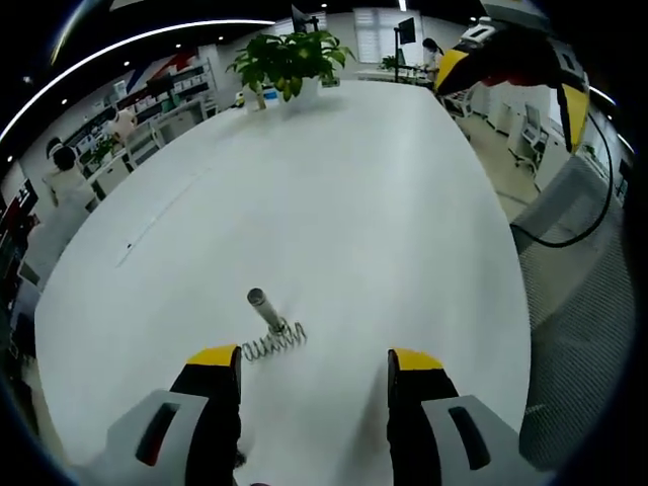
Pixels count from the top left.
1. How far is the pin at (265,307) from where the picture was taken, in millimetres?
134 millimetres
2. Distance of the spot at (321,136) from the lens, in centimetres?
43 centimetres
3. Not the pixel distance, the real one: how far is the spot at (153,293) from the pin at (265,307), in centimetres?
19 centimetres
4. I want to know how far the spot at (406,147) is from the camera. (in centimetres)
36 centimetres
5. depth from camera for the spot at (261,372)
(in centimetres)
15 centimetres
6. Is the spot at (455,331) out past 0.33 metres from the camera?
nope
